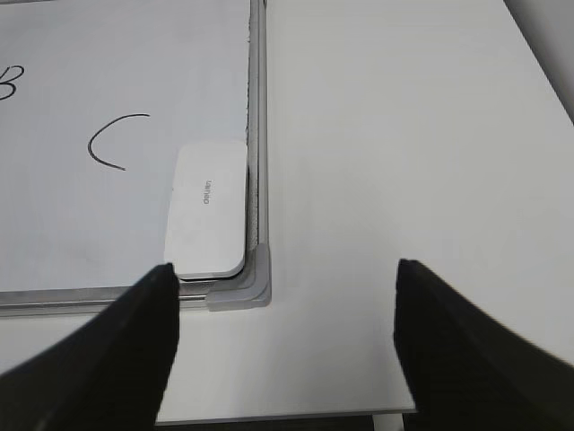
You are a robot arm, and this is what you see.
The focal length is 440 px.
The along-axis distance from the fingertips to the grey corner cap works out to 17 cm.
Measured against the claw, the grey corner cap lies left.
